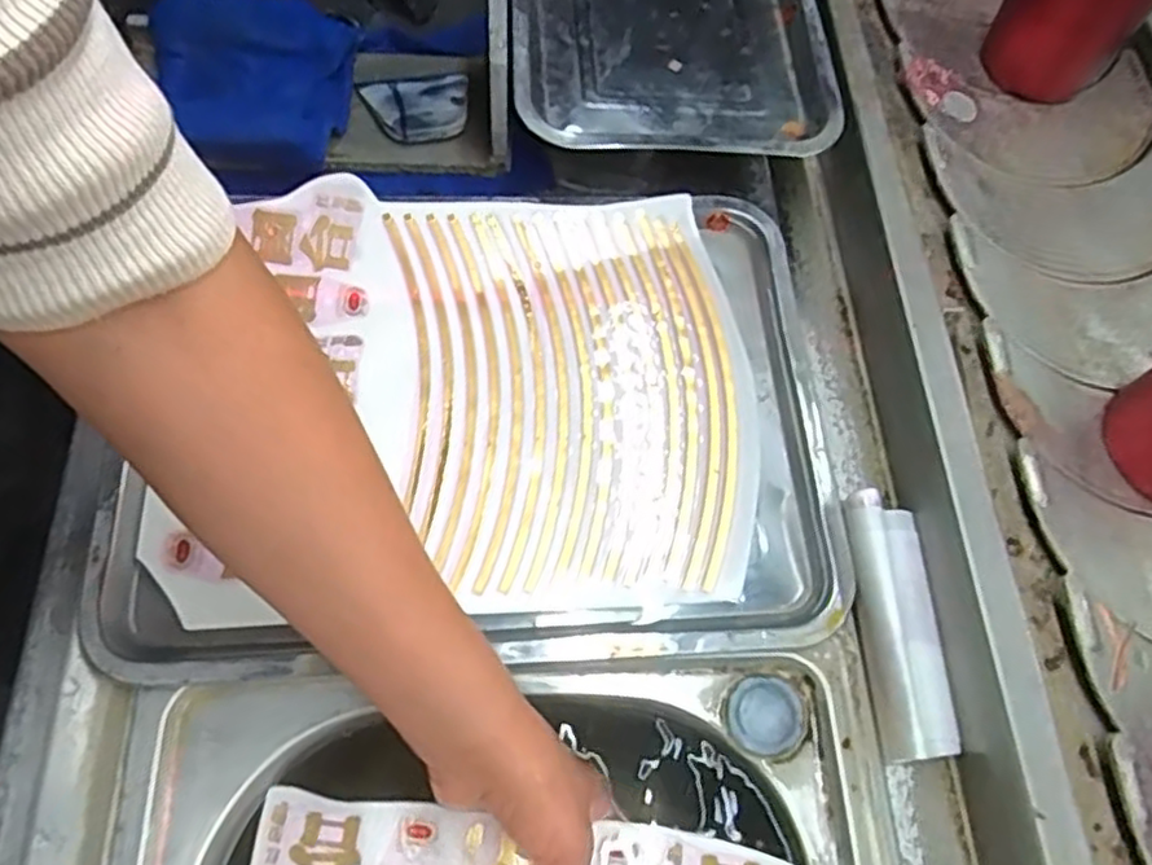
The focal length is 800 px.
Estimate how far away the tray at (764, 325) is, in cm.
44.6
